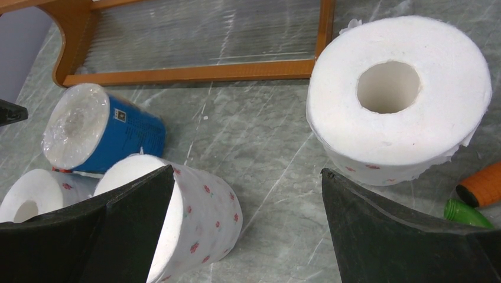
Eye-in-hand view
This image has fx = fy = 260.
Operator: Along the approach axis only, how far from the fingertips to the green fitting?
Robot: 0.4 in ahead.
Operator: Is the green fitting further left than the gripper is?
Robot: No
